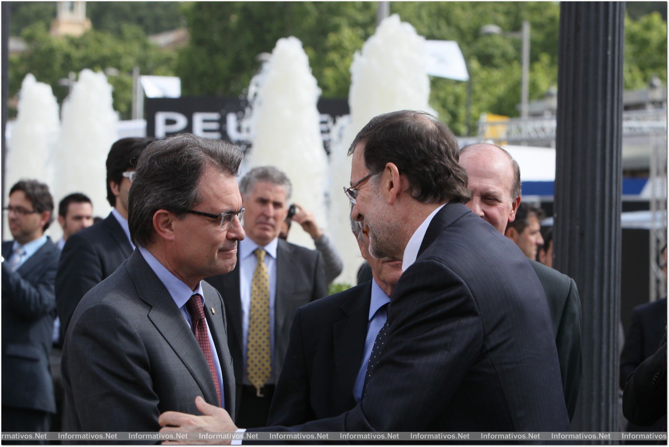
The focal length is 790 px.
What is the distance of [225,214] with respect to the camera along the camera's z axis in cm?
258

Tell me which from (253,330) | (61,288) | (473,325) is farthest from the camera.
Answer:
(253,330)

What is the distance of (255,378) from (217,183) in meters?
2.35

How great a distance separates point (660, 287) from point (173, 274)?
11.9m

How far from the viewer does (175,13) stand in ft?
256

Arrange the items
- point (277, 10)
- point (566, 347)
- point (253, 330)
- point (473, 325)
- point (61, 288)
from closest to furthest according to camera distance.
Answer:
point (473, 325), point (566, 347), point (61, 288), point (253, 330), point (277, 10)

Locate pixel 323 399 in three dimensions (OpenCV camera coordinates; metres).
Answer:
(-0.04, 0.59, 2.65)

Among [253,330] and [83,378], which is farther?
[253,330]

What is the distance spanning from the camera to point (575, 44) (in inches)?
141

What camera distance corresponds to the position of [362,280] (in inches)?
140

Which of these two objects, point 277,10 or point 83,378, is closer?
point 83,378

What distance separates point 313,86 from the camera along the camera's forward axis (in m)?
18.9

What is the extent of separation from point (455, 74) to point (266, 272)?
13381 millimetres

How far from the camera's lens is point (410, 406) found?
2.03 metres

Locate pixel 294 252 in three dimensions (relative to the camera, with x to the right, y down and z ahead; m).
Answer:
(-0.26, 0.19, 5.20)

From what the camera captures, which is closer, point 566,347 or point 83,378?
point 83,378

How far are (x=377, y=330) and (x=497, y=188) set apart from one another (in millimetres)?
1061

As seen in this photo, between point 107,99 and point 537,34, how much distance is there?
103 ft

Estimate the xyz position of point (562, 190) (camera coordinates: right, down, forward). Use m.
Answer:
(1.03, -0.15, 3.57)

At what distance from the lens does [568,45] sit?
3.61 meters

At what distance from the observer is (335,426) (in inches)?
84.8

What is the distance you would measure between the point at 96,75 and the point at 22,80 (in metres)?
33.1

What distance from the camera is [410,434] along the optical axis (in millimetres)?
2061
